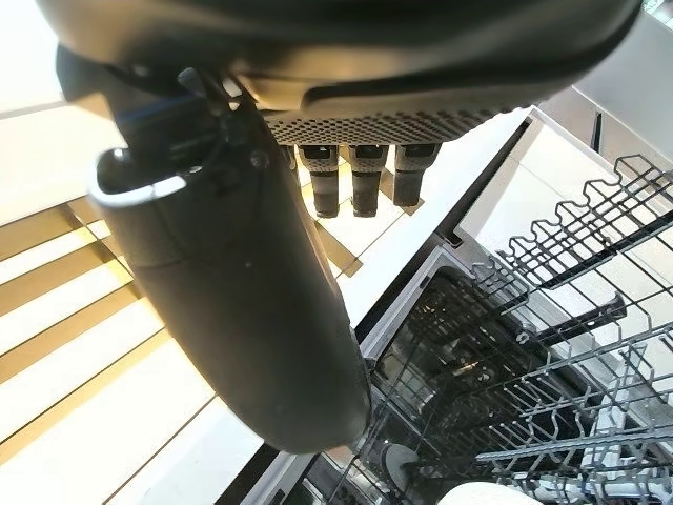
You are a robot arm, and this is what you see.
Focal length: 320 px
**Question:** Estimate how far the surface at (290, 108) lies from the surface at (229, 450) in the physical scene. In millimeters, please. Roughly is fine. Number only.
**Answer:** 283

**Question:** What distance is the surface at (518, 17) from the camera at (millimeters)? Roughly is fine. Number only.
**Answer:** 43

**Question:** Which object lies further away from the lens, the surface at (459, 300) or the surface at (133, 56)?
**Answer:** surface at (459, 300)

